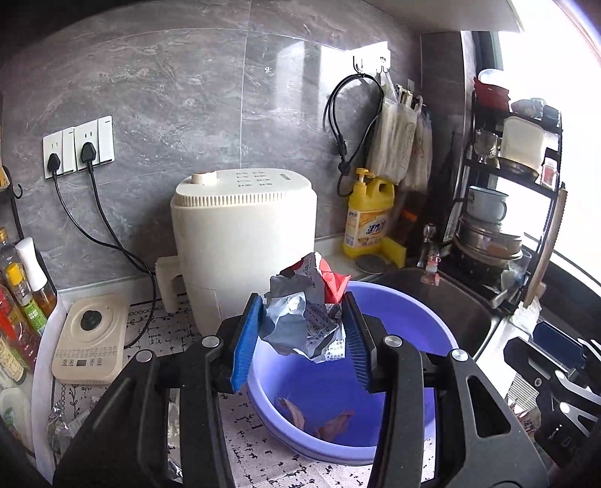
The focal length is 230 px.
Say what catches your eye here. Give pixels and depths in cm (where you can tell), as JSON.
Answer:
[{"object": "small cooker", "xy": [88, 338]}, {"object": "cream appliance", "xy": [240, 233], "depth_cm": 25.6}, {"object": "purple plastic bucket", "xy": [409, 315], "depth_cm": 22.8}]

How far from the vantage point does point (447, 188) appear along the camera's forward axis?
59.1cm

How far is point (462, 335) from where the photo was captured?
1.550 ft

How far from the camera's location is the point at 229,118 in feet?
1.298

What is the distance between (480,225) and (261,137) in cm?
60.4

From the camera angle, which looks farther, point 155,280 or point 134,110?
point 155,280

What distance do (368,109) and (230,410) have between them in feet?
2.341

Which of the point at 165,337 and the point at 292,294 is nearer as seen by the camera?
the point at 292,294

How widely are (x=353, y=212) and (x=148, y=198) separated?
0.478 m

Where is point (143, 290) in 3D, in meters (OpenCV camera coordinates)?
(-0.345, 0.110, 0.415)

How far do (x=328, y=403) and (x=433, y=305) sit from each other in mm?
482

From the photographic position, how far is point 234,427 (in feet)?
0.728

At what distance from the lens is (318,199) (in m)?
0.579

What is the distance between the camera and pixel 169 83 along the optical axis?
30.4 cm

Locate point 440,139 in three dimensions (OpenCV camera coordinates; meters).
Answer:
(0.439, -0.317, 0.574)

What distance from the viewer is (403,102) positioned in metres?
0.501

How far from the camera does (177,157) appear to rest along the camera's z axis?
377mm
